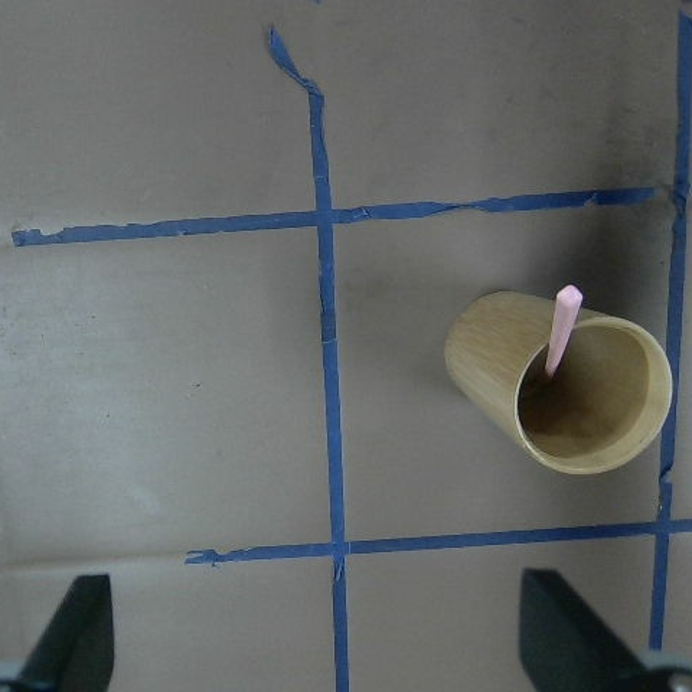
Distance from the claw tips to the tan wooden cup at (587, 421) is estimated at 29 cm.
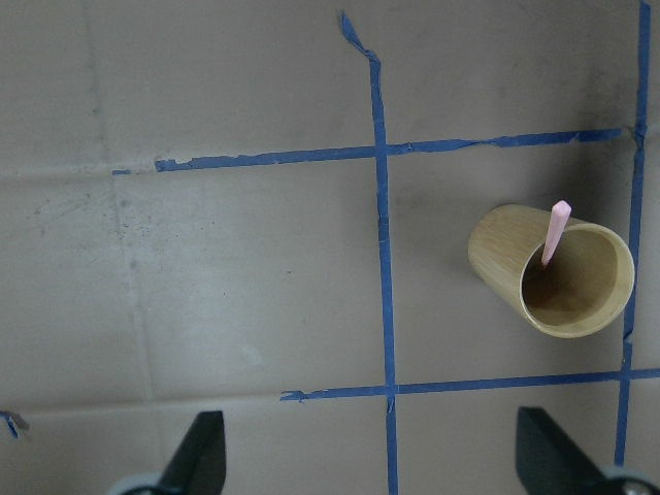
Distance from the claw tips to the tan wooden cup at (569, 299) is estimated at 29 cm.
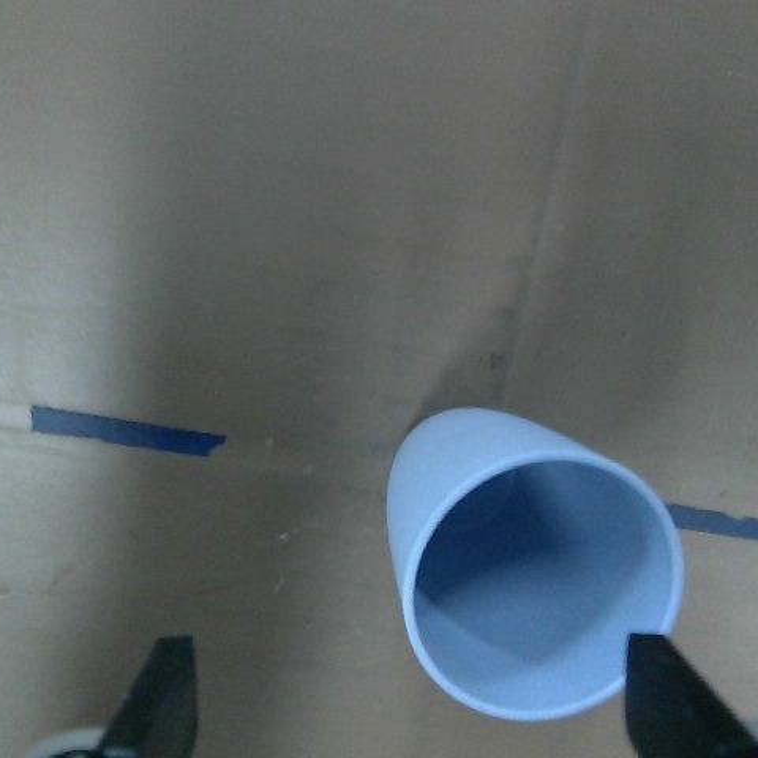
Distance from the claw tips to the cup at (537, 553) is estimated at 13 cm.
